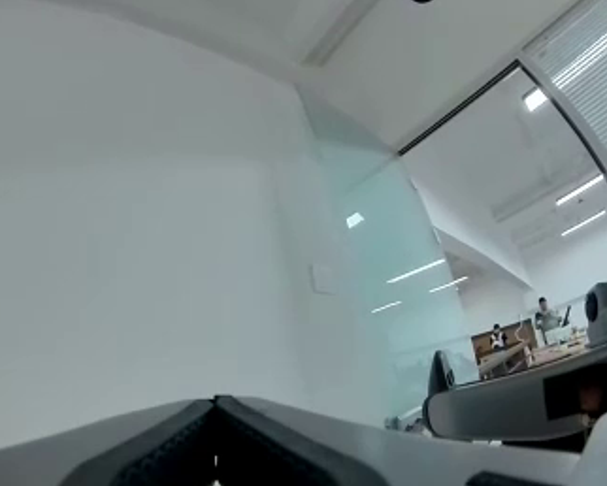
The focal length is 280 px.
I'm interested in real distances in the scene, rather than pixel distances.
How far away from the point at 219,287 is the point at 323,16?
2.275 m

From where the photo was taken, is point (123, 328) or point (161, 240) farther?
point (161, 240)

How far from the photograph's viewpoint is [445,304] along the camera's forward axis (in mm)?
1346

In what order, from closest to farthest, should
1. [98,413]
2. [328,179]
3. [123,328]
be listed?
1. [98,413]
2. [123,328]
3. [328,179]

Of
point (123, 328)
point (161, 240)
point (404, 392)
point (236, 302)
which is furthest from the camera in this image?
point (404, 392)

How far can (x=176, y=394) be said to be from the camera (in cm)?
46.0

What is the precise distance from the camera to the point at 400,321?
3.318 feet

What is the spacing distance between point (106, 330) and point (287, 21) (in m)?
2.503

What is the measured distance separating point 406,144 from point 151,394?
74.12 inches

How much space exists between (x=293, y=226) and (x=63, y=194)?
25.88 inches

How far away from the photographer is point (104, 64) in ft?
2.253

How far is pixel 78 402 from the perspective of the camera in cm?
33.2

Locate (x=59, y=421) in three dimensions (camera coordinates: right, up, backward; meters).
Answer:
(-0.376, -0.298, -0.296)

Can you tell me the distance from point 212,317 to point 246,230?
0.275m

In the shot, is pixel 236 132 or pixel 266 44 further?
pixel 266 44

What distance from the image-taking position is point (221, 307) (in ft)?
2.021

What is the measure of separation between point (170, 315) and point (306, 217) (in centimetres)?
59.2

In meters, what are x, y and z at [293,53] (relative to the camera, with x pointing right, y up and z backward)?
(-0.004, 1.541, -2.157)

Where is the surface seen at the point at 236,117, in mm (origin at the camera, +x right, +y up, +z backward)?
(-226, 469, -996)

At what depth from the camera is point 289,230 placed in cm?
89.6

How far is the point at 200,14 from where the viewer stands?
1573 millimetres

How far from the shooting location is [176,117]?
789 millimetres

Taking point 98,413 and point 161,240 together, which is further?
point 161,240
